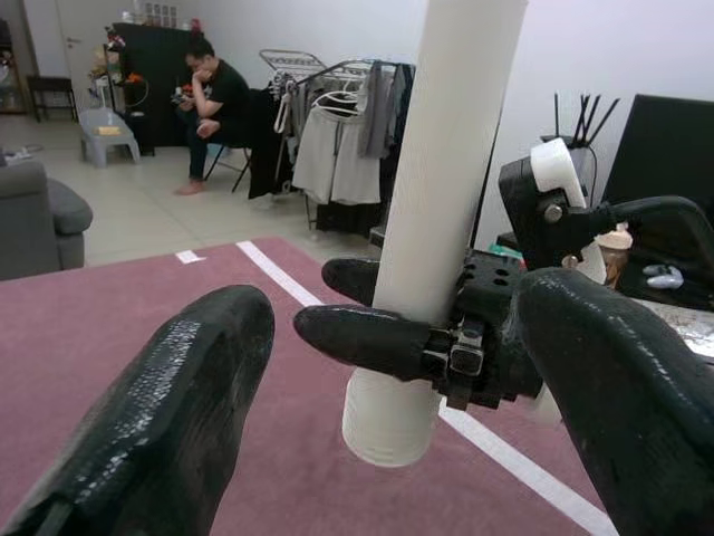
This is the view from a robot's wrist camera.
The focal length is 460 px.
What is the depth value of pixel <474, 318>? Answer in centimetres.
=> The depth is 18.3 centimetres.
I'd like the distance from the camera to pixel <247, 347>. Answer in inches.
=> Somewhere near 3.3 inches.
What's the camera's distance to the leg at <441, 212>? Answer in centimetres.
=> 17.3 centimetres.
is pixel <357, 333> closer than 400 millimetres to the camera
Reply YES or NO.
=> YES.
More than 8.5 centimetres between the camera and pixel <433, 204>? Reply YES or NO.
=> YES.
